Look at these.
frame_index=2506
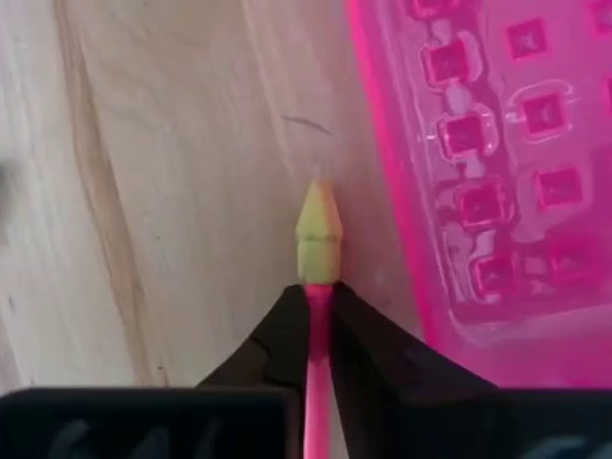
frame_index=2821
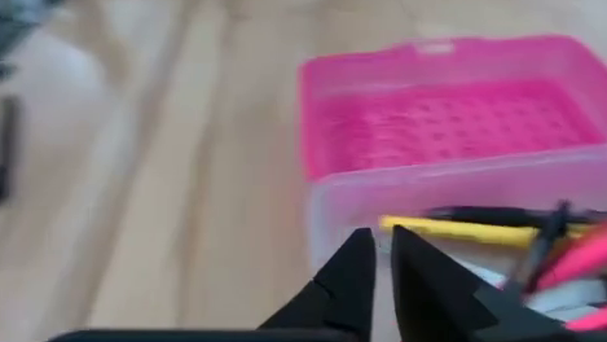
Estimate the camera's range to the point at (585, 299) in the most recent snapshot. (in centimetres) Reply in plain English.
18.3 cm, roughly.
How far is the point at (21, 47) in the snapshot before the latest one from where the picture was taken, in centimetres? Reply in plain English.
It's 10.6 cm away.
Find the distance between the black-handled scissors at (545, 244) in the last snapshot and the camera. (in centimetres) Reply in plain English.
Roughly 20.0 cm from the viewpoint.
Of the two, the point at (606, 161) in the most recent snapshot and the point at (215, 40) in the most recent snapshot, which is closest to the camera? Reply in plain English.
The point at (606, 161) in the most recent snapshot sits closer.
